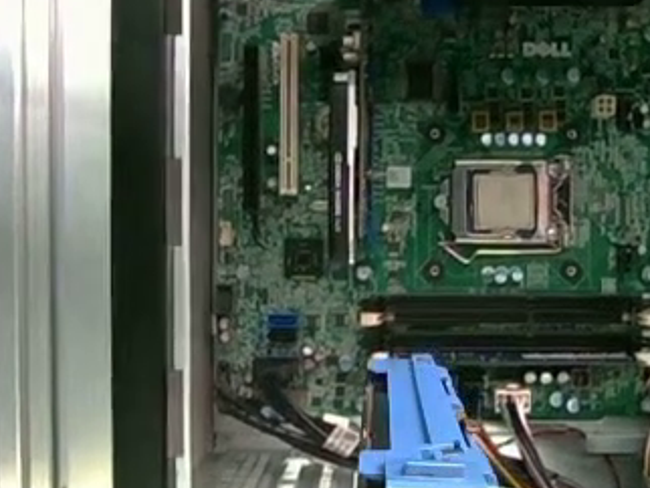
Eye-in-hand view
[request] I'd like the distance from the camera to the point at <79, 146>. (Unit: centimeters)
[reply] Roughly 46.5 cm from the viewpoint.
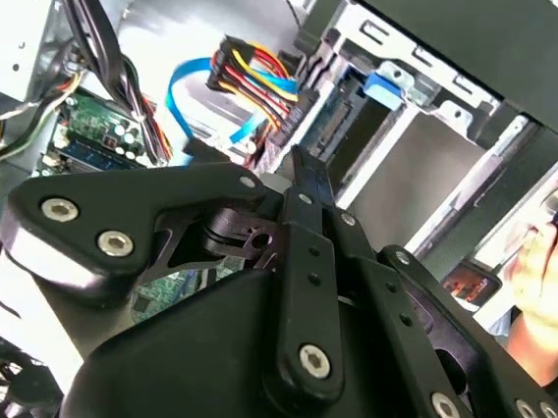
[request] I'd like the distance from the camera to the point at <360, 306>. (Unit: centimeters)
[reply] Roughly 9.5 cm from the viewpoint.
